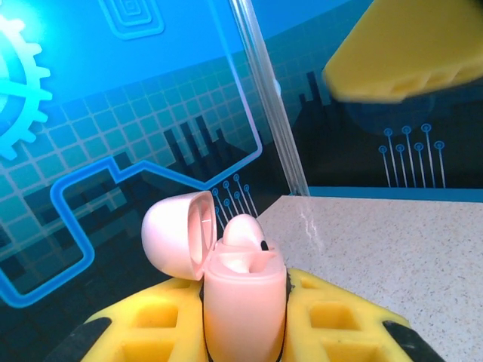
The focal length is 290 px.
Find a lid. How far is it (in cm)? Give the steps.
Location: (178, 229)
Opposite edges: (175, 197), (184, 278)
Size in the image = √((184 - 175)² + (278 - 197)²) = 81 px
Real size ≈ 2.1 cm
Distance = focal length × real size / size in the image = 290 × 2.1 / 81 = 7.5 cm
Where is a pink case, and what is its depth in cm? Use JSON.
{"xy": [245, 275], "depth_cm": 6.8}
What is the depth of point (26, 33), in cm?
44.6
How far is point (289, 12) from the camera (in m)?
0.659
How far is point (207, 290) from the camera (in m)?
0.070
